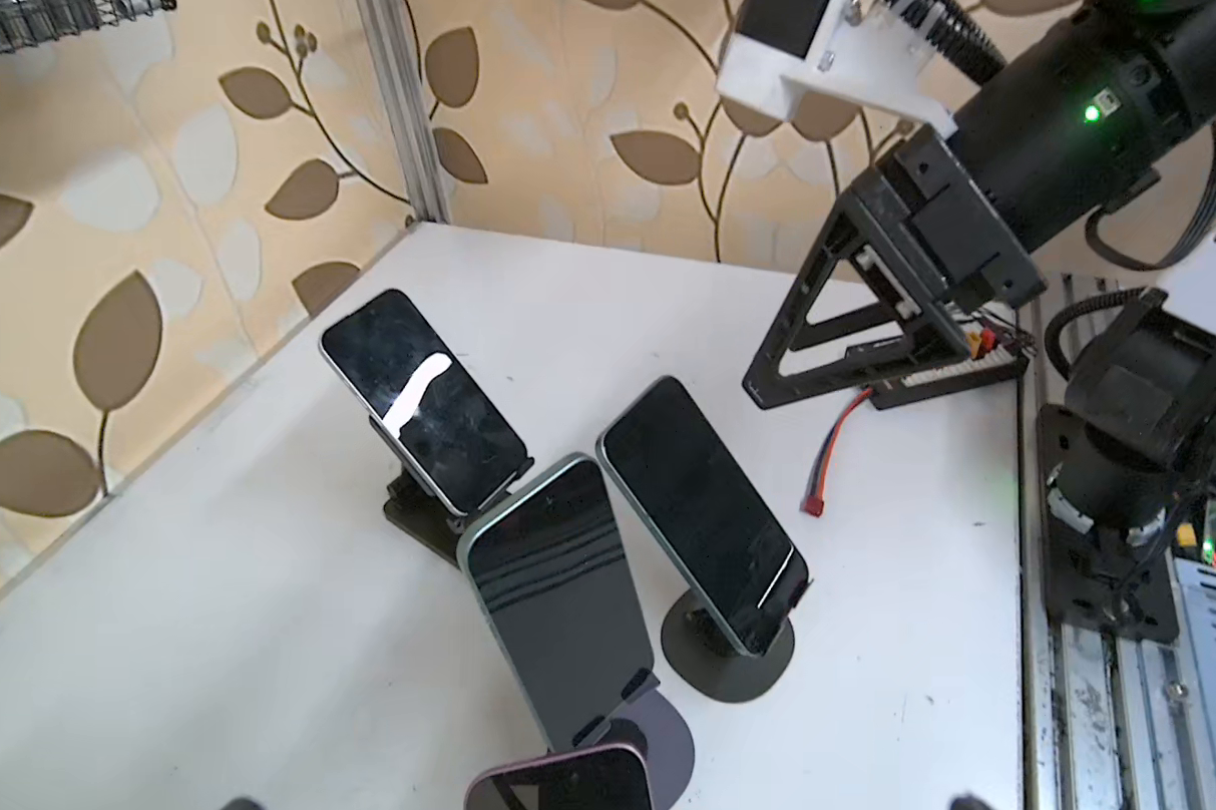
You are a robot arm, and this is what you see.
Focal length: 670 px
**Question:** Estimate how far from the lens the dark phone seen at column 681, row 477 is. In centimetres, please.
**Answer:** 36.6 centimetres

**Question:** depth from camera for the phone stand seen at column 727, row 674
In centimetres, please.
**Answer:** 42.1 centimetres

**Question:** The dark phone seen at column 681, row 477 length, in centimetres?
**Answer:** 14.5 centimetres

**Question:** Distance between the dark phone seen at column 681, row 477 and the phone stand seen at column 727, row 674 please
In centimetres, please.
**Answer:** 13.4 centimetres

